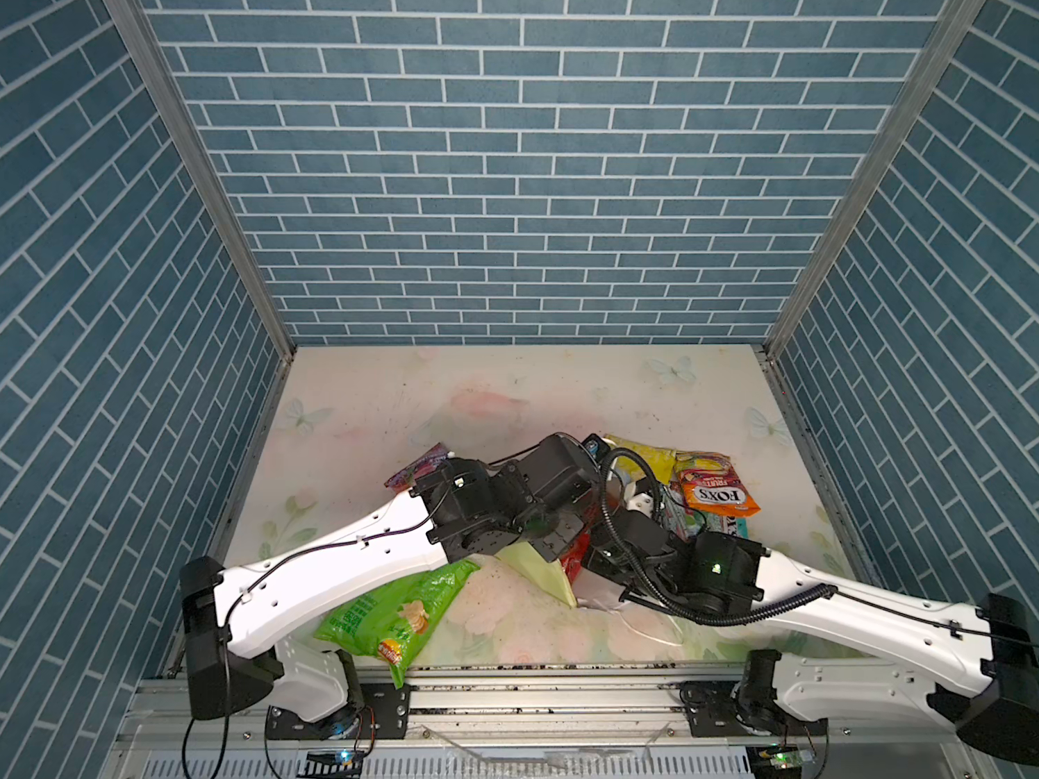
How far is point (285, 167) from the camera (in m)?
0.932
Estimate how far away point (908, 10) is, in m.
0.755
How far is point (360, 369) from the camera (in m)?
1.201
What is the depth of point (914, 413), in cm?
84.9
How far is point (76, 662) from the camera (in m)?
0.659
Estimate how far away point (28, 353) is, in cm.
59.4
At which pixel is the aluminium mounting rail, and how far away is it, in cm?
(471, 739), 73.4 cm
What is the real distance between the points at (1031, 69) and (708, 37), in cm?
40.6
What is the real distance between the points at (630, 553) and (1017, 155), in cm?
73.5
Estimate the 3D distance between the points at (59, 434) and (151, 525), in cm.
23.0
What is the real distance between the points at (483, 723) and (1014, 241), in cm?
98.3
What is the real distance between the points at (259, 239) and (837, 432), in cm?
125.0
